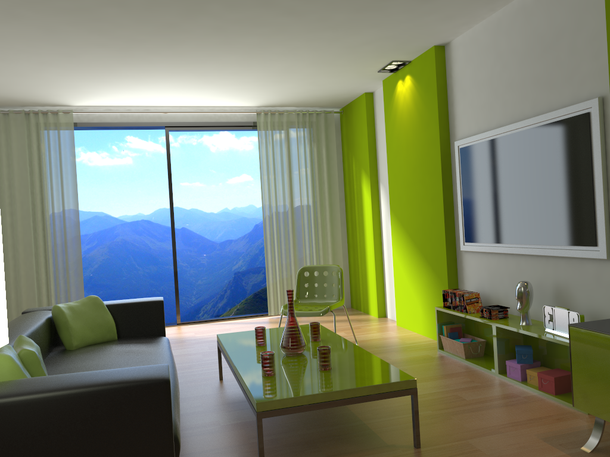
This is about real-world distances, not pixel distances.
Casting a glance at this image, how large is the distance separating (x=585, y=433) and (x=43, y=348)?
3.18 m

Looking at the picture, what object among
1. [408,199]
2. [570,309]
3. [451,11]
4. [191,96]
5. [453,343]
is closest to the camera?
[570,309]

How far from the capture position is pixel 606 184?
9.98 ft

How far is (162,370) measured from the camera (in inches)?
78.8

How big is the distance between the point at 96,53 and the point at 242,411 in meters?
3.05

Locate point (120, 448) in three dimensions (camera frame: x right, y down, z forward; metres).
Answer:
(-0.65, 0.77, 1.84)

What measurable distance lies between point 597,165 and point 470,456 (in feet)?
5.92

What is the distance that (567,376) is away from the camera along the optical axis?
323 centimetres

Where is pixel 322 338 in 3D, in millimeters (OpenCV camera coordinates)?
(121, 763, 3649)

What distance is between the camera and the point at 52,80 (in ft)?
16.2

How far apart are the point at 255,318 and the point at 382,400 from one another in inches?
136

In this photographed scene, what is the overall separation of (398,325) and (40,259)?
4.01 m

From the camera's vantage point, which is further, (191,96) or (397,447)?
(191,96)

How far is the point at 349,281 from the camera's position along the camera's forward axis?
702 centimetres

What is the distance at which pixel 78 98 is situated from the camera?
5.66 metres

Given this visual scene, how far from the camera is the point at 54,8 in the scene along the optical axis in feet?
11.2

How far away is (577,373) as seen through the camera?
2536mm

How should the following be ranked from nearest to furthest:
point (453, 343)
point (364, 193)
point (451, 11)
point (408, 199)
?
point (451, 11) → point (453, 343) → point (408, 199) → point (364, 193)

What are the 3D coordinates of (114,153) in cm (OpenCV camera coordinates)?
(-434, -171, 1201)

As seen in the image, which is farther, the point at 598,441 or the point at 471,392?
the point at 471,392

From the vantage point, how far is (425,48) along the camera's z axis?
4.67m

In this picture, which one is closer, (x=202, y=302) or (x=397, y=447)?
(x=397, y=447)

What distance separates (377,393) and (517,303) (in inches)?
59.7
